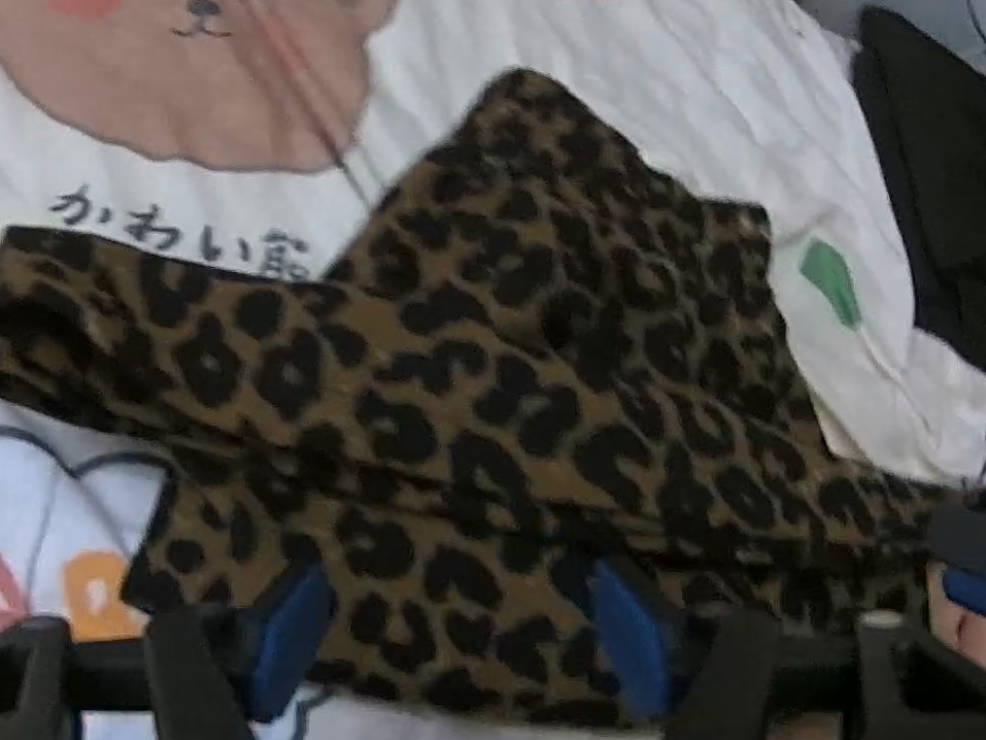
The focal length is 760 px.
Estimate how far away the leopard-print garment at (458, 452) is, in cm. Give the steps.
True size ≈ 17.6 cm
Opposite edges: (381, 205), (542, 720)
Size in pixels = sqrt((542 - 381)^2 + (720 - 205)^2) = 540 px
Distance = focal length * true size / size in pixels = 760 * 17.6 / 540 = 24.8 cm
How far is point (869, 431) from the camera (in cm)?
34.3
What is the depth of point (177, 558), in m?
0.199
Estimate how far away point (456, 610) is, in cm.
21.8
